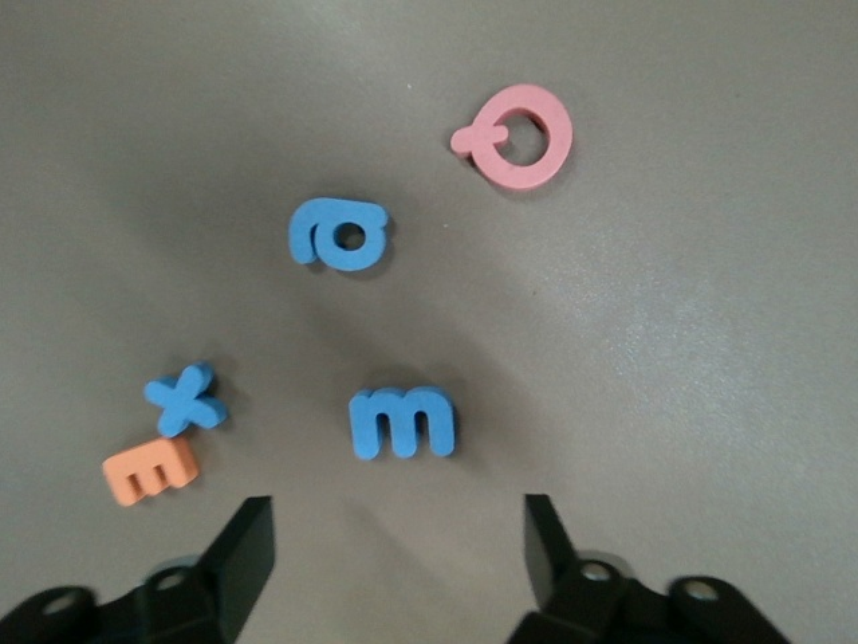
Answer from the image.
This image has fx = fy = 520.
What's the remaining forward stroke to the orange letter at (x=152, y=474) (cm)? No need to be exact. Roughly 3 centimetres ahead of the tips.
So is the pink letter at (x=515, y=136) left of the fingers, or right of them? The answer is right.
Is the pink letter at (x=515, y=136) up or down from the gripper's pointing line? Move the gripper up.
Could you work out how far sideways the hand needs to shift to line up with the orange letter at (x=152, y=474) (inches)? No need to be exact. Probably 4 inches to the left.
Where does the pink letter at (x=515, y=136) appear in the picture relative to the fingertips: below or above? The pink letter at (x=515, y=136) appears above the fingertips in the picture.
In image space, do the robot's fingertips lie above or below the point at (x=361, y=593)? The robot's fingertips appear above the point at (x=361, y=593) in the image.
